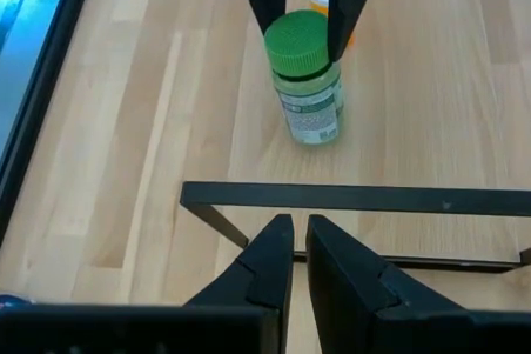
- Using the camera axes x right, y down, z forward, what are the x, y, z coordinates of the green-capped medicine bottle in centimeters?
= (2.5, -5.9, 24.2)
